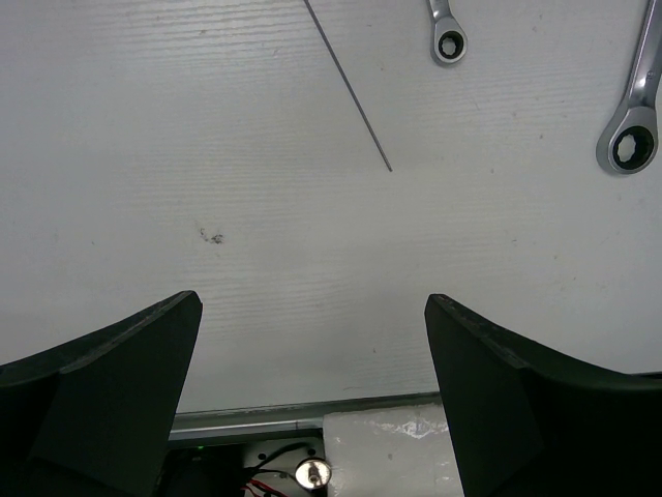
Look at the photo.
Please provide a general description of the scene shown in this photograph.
The photograph looks down on a pale, lightly scuffed work surface, with two dark gripper fingers extending in from the lower corners. A thin rod and the ends of two metallic ratcheting spanners are visible towards the top and right. Beyond the edge of the surface, at the bottom, there are some cables, a shiny round object and a whitish covering.
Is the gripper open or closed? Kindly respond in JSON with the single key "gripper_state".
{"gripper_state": "open"}
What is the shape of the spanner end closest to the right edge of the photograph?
A rounded ring
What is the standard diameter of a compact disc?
A standard compact disc is 12 centimetres in diameter.
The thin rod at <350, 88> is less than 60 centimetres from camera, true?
Yes
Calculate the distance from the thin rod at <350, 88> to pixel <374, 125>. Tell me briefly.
Taking depth into account, the thin rod at <350, 88> and pixel <374, 125> are 2.8 centimetres apart.
